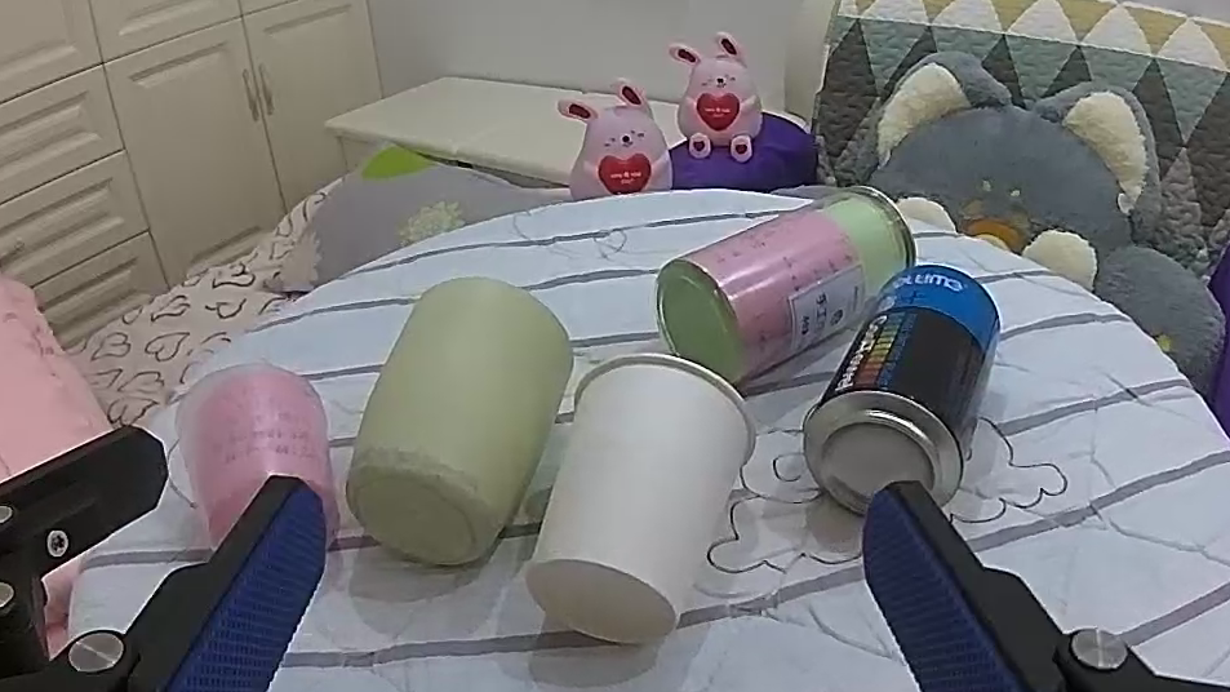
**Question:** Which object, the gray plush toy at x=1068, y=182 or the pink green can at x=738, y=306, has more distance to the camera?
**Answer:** the gray plush toy

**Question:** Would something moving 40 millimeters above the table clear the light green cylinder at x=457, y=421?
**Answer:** no

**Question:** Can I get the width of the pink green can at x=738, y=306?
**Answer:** 64 millimeters

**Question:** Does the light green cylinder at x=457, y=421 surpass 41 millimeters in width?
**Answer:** yes

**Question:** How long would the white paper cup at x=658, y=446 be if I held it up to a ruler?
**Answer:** 103 millimeters

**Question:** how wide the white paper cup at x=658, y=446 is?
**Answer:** 59 millimeters

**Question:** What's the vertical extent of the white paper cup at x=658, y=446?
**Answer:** 60 millimeters

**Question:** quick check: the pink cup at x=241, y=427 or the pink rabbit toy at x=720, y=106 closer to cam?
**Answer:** the pink cup

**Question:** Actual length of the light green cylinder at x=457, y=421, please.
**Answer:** 118 millimeters

